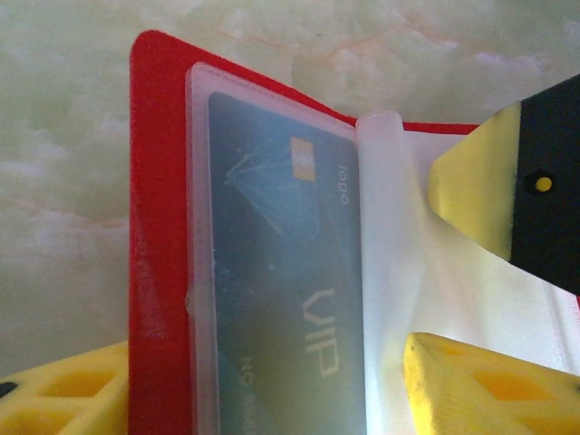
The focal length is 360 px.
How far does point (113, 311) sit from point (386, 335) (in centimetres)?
7.5

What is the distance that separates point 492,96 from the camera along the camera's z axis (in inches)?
5.74

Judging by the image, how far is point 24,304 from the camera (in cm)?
8.8

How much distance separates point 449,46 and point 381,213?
8.8 centimetres

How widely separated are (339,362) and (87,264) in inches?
2.79

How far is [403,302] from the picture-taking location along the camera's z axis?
0.103 metres

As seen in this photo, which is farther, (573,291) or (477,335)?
(477,335)

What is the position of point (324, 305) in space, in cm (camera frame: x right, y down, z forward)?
(0.9, 2.2, 9.0)

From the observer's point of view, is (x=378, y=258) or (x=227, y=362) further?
(x=378, y=258)

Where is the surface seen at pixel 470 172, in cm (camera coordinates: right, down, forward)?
(4.7, -1.2, 9.2)

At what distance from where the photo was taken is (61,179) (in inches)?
3.79

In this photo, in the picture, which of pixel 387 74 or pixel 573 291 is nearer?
pixel 573 291

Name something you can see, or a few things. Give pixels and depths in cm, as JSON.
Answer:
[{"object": "glossy blue card", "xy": [282, 273], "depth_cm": 8.2}, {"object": "card holder", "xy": [159, 273], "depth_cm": 6.3}]

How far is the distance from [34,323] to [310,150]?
0.082 meters

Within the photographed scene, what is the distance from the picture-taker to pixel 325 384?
0.086 m

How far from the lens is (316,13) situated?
0.130 metres

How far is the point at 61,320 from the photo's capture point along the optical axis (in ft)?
0.295

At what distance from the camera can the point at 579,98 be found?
7.0cm
